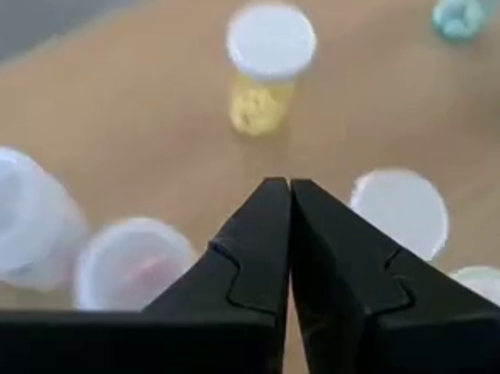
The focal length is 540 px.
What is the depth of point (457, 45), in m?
0.239
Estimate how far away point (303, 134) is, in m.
0.218
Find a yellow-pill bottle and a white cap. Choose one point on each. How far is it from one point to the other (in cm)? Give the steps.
Yellow-pill bottle: pixel (271, 42), depth ≈ 16.4 cm
White cap: pixel (395, 201), depth ≈ 14.7 cm
Offset across the image ≈ 5.6 cm
Depth offset = 16.4 − 14.7 = 1.7 cm
Straight-line distance = √(offset across the image² + depth offset²) = √(5.6² + 1.7²) = 5.9 cm
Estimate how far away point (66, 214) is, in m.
0.163
